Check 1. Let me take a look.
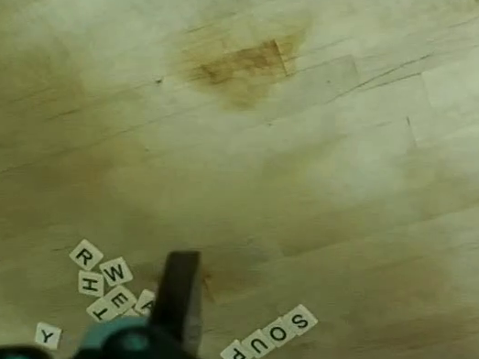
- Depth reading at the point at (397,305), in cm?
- It's about 45 centimeters away.
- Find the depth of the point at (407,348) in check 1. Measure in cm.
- 46 centimeters from the camera.
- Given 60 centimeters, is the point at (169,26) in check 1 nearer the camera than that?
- yep
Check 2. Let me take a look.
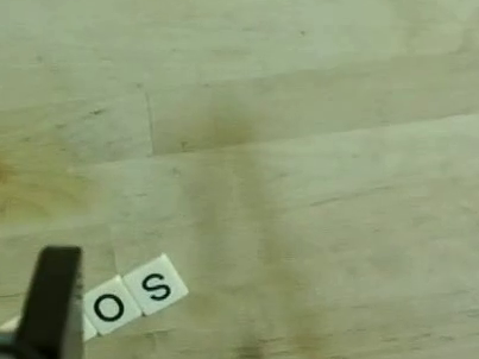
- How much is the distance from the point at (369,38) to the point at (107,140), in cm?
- They're about 10 centimeters apart.
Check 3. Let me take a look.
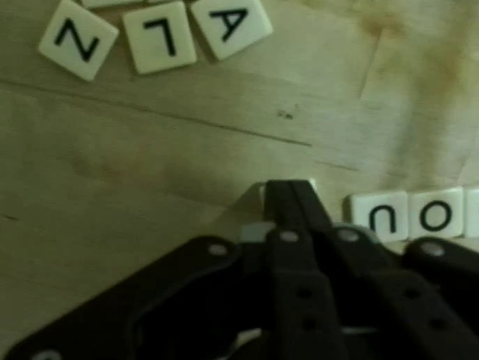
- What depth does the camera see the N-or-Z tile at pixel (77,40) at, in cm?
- The N-or-Z tile at pixel (77,40) sits about 15 centimeters away.
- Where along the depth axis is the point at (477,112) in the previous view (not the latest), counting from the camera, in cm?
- The point at (477,112) in the previous view (not the latest) sits about 32 centimeters away.
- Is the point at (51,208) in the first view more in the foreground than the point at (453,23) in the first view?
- nope
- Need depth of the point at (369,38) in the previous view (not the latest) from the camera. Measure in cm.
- 31 centimeters from the camera.
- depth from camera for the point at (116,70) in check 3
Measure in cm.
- Around 16 centimeters.
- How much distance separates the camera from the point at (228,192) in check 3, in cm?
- 17 centimeters or so.
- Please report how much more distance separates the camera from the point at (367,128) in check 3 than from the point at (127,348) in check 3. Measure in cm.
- Approximately 8 centimeters.
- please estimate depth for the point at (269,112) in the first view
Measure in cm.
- It's about 42 centimeters away.
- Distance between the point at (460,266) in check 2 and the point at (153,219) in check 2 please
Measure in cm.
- roughly 12 centimeters
